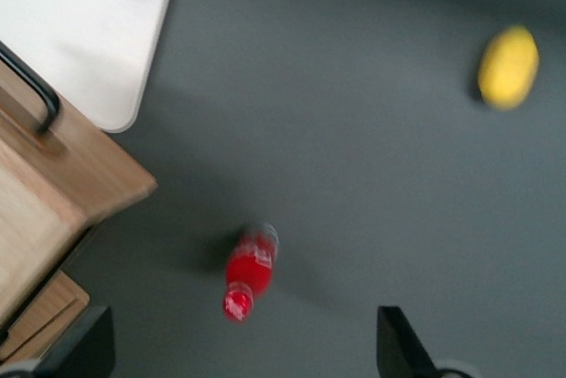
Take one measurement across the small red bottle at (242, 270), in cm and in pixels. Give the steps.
True span ≈ 5.0 cm
Endpoints: (227, 266), (270, 278)
Span in the image = √((270 − 227)² + (278 − 266)²) = 45 px
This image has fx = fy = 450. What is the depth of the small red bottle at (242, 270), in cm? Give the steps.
Distance = focal length × true span ÷ span in the image = 450 × 5.0 ÷ 45 = 50.0 cm
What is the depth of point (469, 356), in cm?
62.9
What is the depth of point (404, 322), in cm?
12.5
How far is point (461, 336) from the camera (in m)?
0.625
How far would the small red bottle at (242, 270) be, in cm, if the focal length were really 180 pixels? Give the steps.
Distance = focal length × true span ÷ span in the image = 180 × 5.0 ÷ 45 = 20.0 cm
